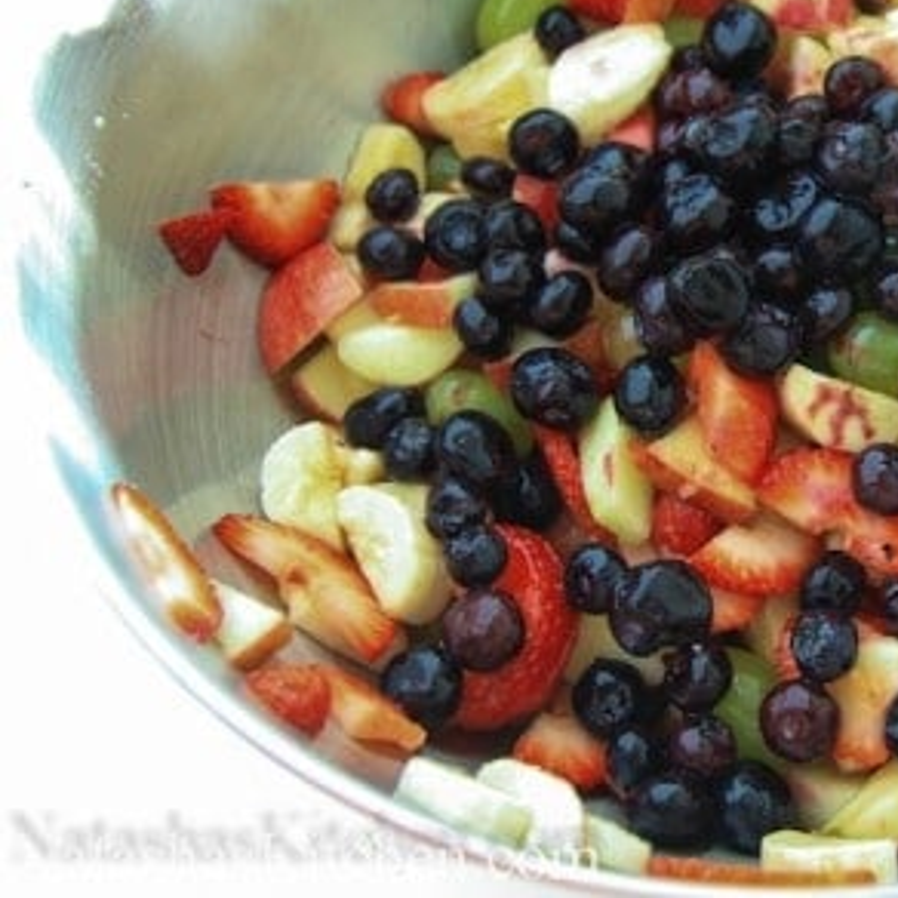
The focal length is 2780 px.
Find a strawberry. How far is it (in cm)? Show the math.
Position in the image: (536, 647)
Endpoints: (499, 727), (545, 542)
Apparent size = sqrt((545 - 499)^2 + (727 - 542)^2) = 191 px
Actual size: about 3.2 cm
Distance = focal length * actual size / apparent size = 2780 * 3.2 / 191 = 46.6 cm
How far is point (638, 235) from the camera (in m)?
0.48
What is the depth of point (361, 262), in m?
0.50
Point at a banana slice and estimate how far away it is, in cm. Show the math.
Position in the image: (395, 548)
Endpoints: (364, 487), (432, 619)
Apparent size = sqrt((432 - 364)^2 + (619 - 487)^2) = 148 px
Actual size: about 2.5 cm
Distance = focal length * actual size / apparent size = 2780 * 2.5 / 148 = 47.0 cm
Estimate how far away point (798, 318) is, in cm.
47.0
